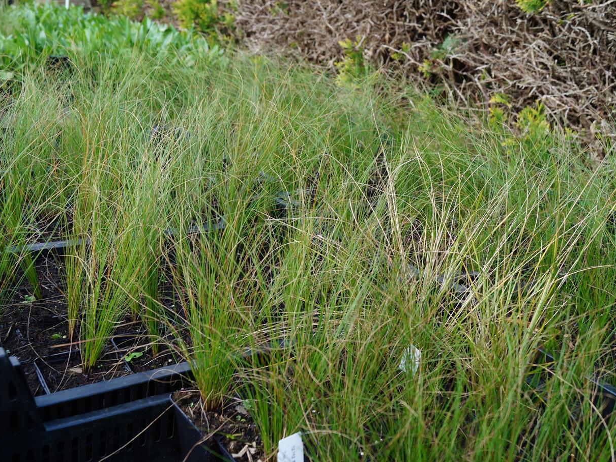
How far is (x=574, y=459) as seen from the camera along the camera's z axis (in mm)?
1409

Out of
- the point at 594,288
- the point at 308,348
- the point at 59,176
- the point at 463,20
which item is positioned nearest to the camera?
the point at 308,348

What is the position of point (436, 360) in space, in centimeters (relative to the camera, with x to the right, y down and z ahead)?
(32, 33, 160)

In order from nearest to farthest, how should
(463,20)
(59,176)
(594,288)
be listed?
(594,288) → (59,176) → (463,20)

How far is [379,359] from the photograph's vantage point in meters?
1.60

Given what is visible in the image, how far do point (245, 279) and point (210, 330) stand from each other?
243 millimetres

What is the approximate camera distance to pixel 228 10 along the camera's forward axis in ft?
20.0

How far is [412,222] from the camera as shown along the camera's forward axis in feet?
8.40

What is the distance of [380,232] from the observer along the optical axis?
233cm

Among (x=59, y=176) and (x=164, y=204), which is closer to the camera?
(x=164, y=204)

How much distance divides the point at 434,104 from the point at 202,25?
3525 mm

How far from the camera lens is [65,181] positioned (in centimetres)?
266

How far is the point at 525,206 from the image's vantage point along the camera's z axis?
7.49ft

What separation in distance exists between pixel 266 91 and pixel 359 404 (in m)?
2.63

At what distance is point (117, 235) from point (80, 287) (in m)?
0.21

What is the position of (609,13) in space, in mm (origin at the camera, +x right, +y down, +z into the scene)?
(1454, -1048, 3050)

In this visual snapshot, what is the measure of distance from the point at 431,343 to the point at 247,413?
0.54 m

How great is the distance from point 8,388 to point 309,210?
123 centimetres

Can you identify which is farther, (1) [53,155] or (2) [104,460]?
(1) [53,155]

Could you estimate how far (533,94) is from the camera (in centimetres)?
361

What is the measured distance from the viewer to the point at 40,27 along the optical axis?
16.2 ft

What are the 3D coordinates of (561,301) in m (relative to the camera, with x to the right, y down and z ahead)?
(0.84, 0.24, 2.10)

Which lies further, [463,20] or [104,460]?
[463,20]
